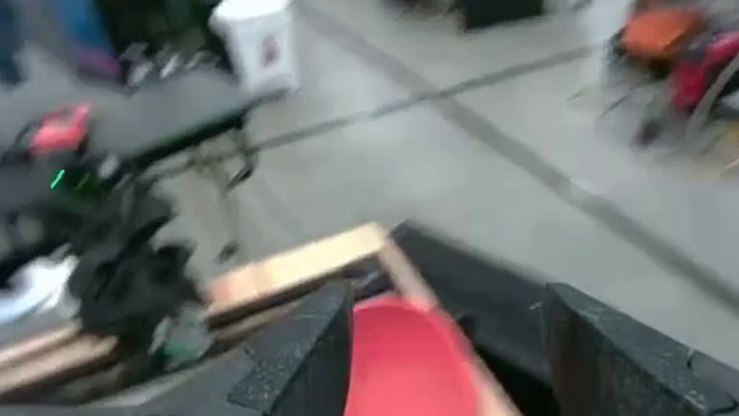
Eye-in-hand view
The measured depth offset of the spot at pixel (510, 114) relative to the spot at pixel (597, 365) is 3.17 m.
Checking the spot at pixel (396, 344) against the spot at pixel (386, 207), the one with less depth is the spot at pixel (396, 344).
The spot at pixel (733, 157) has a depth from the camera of 2.61 m.
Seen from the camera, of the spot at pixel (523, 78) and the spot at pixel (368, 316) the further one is the spot at pixel (523, 78).
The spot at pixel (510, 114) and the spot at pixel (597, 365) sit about 3.33 m from each other.
